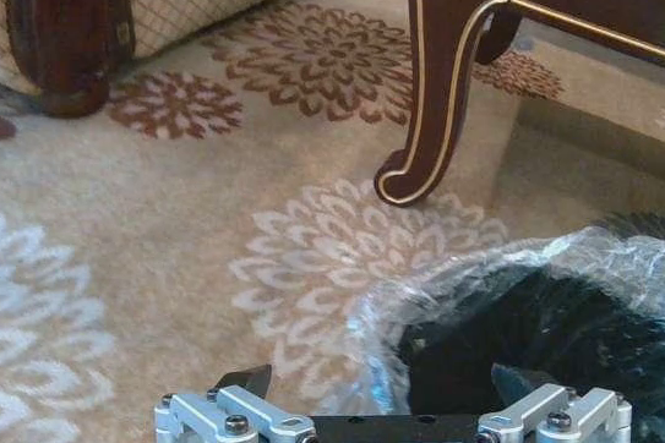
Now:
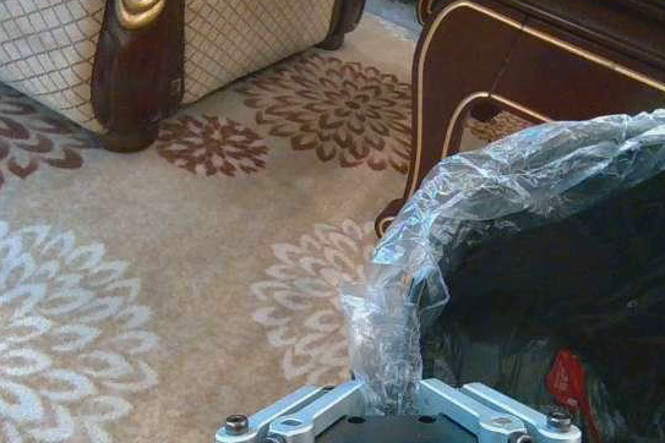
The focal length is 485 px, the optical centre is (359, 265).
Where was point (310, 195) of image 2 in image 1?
[295, 154]
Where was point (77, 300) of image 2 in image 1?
[7, 298]
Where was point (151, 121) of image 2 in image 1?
[94, 76]
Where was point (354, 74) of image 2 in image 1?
[337, 20]
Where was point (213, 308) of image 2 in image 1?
[183, 296]
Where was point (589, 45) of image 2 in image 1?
out of view
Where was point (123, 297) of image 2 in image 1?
[67, 291]
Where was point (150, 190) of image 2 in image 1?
[100, 159]
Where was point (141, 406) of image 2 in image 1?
[92, 428]
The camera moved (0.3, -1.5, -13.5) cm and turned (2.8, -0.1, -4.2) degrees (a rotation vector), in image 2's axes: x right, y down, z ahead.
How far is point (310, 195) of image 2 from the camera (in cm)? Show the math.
In image 1: (295, 154)
Lens distortion: small
With the camera's turn undone = (295, 154) rotated by (-2.8, 0.1, 4.2) degrees = (304, 174)
Disparity in y = 174 − 195 = -21 px
Pixels from centre = 174 − 265 = -91 px
Depth = (focal length × move down − pixels from centre × move ahead) ÷ disparity = (485 × (-1.5) − (-91) × (-13.5)) ÷ (-21) = (-727.5 − 1228.5) ÷ (-21) = -1956 ÷ (-21) = 93.1 cm
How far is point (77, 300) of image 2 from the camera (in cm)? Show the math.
In image 1: (7, 298)
Lens distortion: small
With the camera's turn undone = (7, 298) rotated by (-2.8, 0.1, 4.2) degrees = (5, 296)
Disparity in x = 5 − 77 = -72 px
Pixels from centre = 5 − 359 = -354 px
Depth = (focal length × move right − pixels from centre × move ahead) ÷ disparity = (485 × 0.3 − (-354) × (-13.5)) ÷ (-72) = (145.5 − 4779) ÷ (-72) = -4633.5 ÷ (-72) = 64.4 cm
